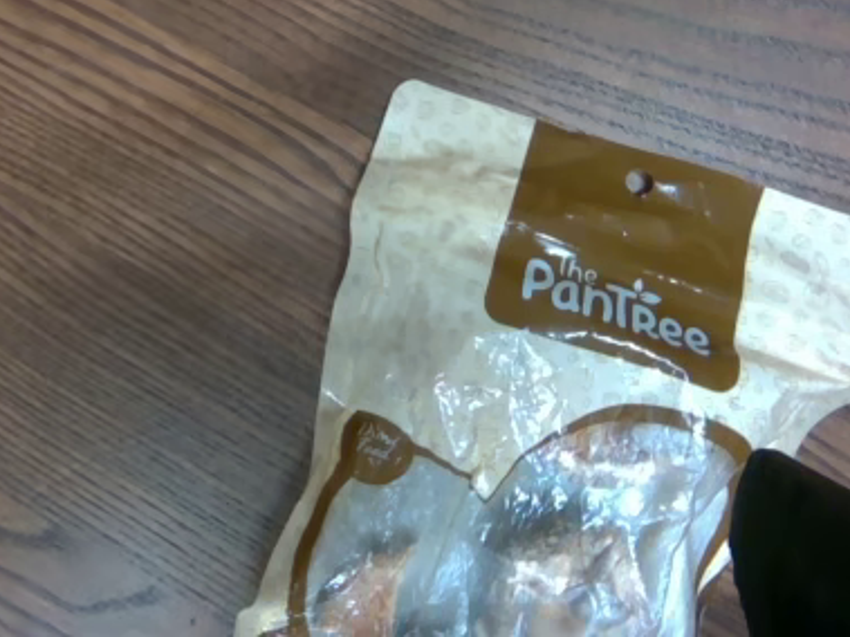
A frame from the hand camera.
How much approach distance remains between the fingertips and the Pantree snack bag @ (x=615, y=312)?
The approach-axis offset between the TCP and the Pantree snack bag @ (x=615, y=312) is 9.8 cm.

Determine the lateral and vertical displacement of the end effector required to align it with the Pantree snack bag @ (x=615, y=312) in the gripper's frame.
Aligning the claw with the Pantree snack bag @ (x=615, y=312) in the end effector's frame takes 7.6 cm right and 3.4 cm down.

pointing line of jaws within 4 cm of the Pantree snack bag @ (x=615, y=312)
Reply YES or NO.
NO

